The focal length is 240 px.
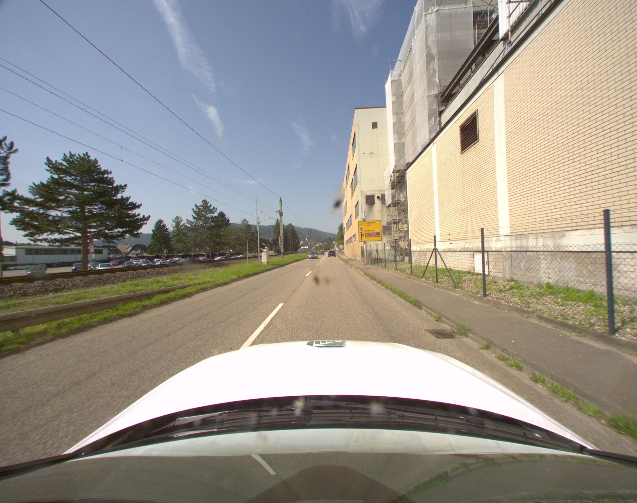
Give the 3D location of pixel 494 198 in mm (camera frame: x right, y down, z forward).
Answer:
(6059, -1794, 8441)

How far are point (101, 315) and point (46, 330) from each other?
36.8 inches

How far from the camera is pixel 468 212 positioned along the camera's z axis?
32.9 ft

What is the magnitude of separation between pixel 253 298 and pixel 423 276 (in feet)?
24.1

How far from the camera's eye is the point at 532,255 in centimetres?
698

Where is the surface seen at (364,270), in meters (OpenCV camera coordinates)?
(3.13, 1.51, 17.97)

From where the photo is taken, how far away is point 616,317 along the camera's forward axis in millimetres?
4064

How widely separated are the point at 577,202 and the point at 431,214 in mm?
8242

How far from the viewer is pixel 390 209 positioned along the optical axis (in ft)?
92.4

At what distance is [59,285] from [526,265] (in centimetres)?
1545

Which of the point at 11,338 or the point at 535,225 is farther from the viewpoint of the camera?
the point at 535,225

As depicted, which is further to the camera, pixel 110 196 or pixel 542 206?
pixel 110 196

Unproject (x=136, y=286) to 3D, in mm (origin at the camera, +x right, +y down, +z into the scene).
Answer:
(-7666, 1464, 9799)

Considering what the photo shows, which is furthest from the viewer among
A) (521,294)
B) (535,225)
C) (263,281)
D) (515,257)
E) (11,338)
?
(263,281)

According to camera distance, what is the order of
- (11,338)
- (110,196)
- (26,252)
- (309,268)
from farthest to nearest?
(26,252)
(110,196)
(309,268)
(11,338)

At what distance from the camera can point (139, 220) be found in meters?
28.8

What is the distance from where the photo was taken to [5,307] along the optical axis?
242 inches

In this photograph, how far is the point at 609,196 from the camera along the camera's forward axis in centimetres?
495

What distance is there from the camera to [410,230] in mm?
17718

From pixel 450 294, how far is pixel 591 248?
3.33 m

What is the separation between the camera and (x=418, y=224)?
15.9 meters

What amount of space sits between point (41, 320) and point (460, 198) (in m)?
13.6
